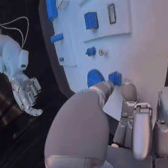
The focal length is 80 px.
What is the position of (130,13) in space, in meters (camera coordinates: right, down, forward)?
(0.055, -0.081, 0.083)

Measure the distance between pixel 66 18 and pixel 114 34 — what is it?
0.180m

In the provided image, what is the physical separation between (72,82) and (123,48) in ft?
0.855

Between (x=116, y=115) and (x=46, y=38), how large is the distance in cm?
59.1

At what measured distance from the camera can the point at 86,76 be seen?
0.238m

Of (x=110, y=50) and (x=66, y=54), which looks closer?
(x=110, y=50)

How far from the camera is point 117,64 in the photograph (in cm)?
13.4

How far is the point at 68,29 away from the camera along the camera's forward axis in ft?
0.717

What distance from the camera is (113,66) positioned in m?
0.142

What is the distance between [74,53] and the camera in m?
0.242

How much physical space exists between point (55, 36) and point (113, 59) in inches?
7.37

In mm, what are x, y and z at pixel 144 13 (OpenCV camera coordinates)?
(68, -77, 70)

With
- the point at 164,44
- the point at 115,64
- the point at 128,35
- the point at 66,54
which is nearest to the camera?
the point at 164,44

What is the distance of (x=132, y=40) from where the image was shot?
0.318ft

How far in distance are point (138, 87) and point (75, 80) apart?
240mm

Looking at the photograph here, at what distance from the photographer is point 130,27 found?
89mm

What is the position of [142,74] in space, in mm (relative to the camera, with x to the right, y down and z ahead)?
(86, -15, 99)

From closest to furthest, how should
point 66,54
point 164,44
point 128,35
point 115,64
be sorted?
point 164,44
point 128,35
point 115,64
point 66,54

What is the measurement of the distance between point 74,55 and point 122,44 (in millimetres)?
159

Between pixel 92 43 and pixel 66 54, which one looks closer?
pixel 92 43

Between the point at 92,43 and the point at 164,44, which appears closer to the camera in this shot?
the point at 164,44

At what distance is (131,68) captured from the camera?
0.113 m

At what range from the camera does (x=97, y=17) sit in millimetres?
123
